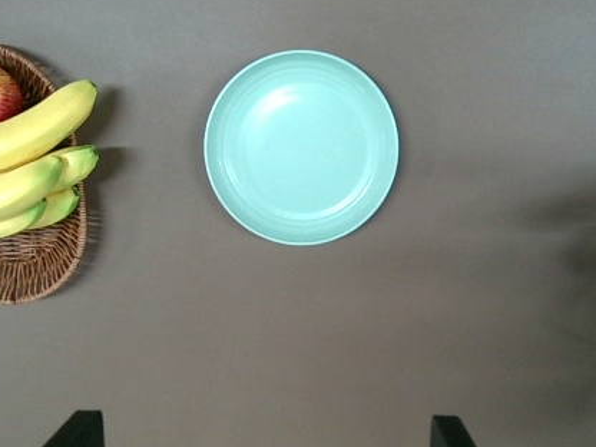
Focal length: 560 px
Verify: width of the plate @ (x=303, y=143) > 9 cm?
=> yes
